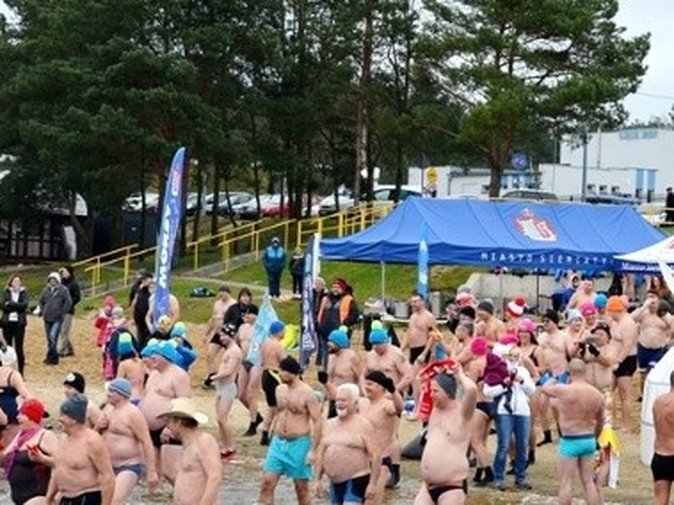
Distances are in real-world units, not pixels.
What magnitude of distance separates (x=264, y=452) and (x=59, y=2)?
3381cm

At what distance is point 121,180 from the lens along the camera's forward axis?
161 feet

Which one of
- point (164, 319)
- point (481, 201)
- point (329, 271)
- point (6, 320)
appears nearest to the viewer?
point (164, 319)

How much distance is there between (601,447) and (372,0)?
36.8m

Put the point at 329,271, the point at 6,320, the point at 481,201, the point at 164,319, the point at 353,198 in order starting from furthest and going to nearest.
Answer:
the point at 353,198 > the point at 329,271 > the point at 481,201 > the point at 6,320 > the point at 164,319

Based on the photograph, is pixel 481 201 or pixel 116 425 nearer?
pixel 116 425

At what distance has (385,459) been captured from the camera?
17.4 metres

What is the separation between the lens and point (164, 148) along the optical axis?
4851 centimetres

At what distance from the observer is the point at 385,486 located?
658 inches

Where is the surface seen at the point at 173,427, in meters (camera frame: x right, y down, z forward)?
(-1.18, 1.26, 12.85)

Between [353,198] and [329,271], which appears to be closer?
[329,271]

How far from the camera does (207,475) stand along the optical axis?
12.4m

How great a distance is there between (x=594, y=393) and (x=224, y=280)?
30.0 meters

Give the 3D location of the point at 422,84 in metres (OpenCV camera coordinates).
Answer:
(2.57, -5.06, 53.68)

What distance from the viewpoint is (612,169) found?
70.2 m

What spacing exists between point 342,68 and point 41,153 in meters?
9.39

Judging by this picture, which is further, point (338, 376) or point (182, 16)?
point (182, 16)

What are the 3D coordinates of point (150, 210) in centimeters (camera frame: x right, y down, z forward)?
(-614, -138, 5849)

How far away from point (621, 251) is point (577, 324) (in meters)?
13.9

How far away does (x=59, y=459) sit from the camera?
13.4 meters

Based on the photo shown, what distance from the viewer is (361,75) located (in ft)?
177

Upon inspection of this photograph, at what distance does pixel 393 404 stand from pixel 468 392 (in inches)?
68.1

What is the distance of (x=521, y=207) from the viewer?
117 ft
